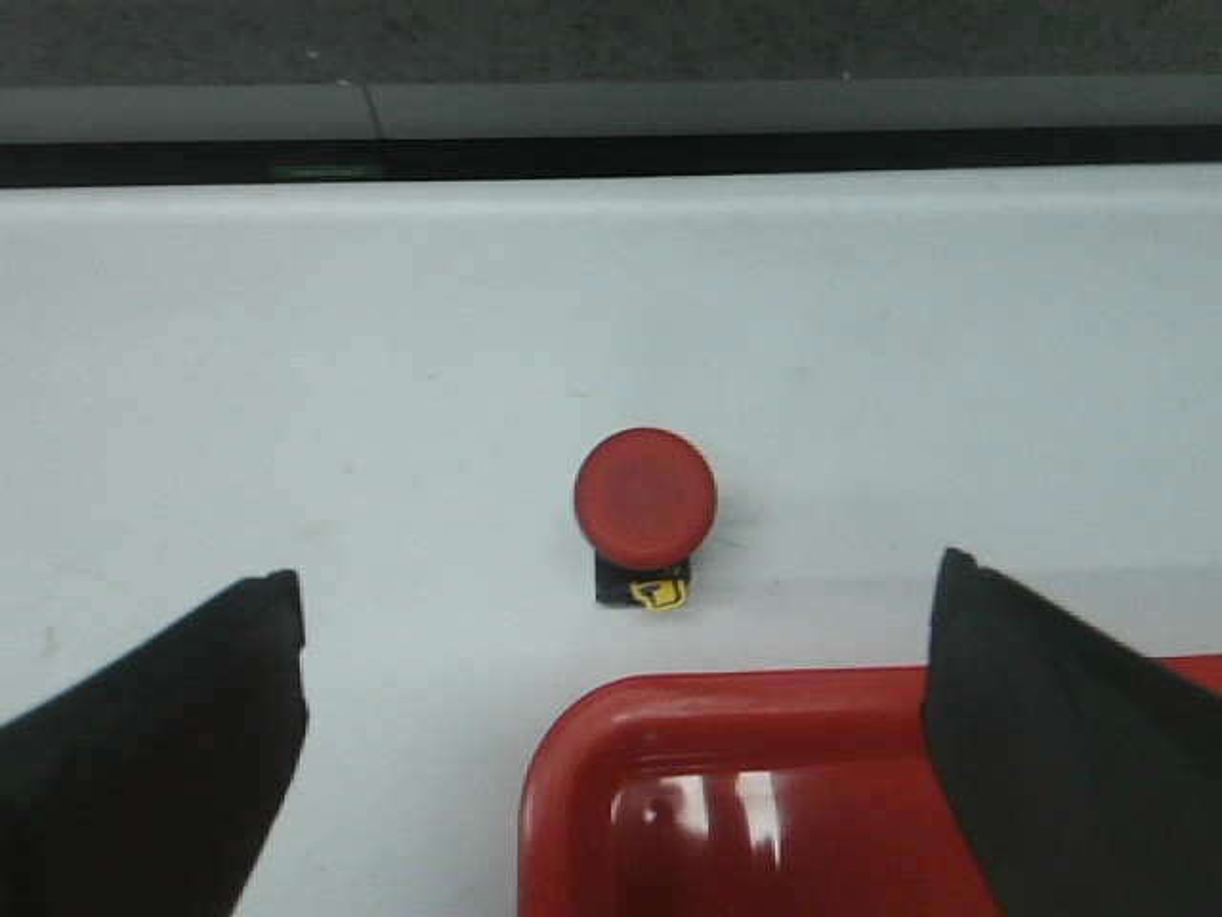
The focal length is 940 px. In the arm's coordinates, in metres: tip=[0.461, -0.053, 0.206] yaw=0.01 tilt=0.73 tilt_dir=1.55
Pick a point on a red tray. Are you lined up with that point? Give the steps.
Red tray: at (575, 767)
Spot straight below the gripper: (572, 743)
Gap right in the image ≈ 0.001 m
Gap up in the image ≈ -0.006 m
Image right, in the arm's axes = (cos(yaw), sin(yaw)) = (cos(0.01), sin(0.01)) = (1.000, 0.010)
Image up, in the arm's axes = (-sin(yaw), cos(yaw)) = (-0.010, 1.000)
Move = gap right × image right + gap up × image up = 0.001 × (1.000, 0.010) + (-0.006) × (-0.010, 1.000) = (0.001, -0.006) m
Goal = tip + move = (0.461, -0.053) + (0.001, -0.006) = (0.462, -0.059) m
Length of the move = √(0.001² + (-0.006)²) = 0.006 m
Lined up (within 0.02 m)? 0.006 < 0.02, so yes
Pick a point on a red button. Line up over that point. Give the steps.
Red button: at (648, 497)
Spot straight below the gripper: (572, 743)
Gap right in the image ≈ 0.016 m
Gap up in the image ≈ 0.056 m
Image right, in the arm's axes = (cos(yaw), sin(yaw)) = (cos(0.01), sin(0.01)) = (1.000, 0.010)
Image up, in the arm's axes = (-sin(yaw), cos(yaw)) = (-0.010, 1.000)
Move = gap right × image right + gap up × image up = 0.016 × (1.000, 0.010) + 0.056 × (-0.010, 1.000) = (0.015, 0.056) m
Goal = tip + move = (0.461, -0.053) + (0.015, 0.056) = (0.476, 0.003) m
Length of the move = √(0.015² + 0.056²) = 0.058 m
Lined up to begin with (within 0.02 m)? 0.058 ≥ 0.02, so no
